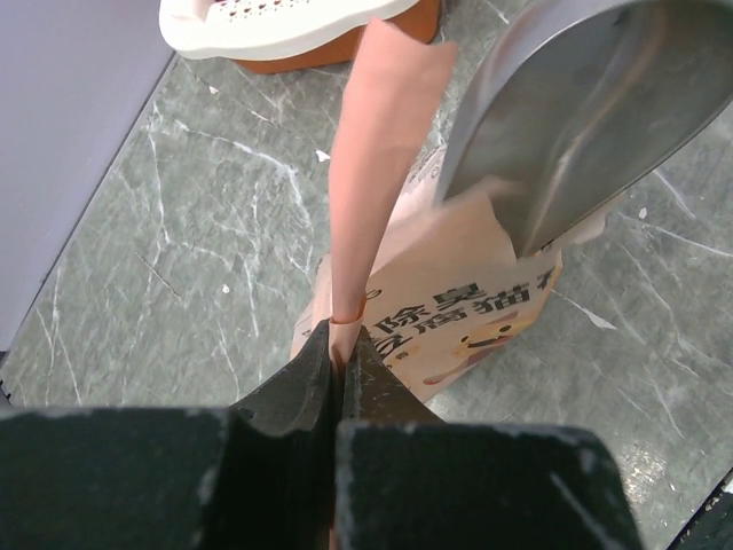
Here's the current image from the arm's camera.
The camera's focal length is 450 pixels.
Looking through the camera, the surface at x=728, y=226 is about 312mm away.
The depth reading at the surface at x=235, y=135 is 521mm.
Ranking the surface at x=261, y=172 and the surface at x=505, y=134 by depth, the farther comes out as the surface at x=261, y=172.
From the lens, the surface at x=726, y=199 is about 316mm away.
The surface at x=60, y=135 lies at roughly 565mm from the camera.
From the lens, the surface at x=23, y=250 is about 606mm away.
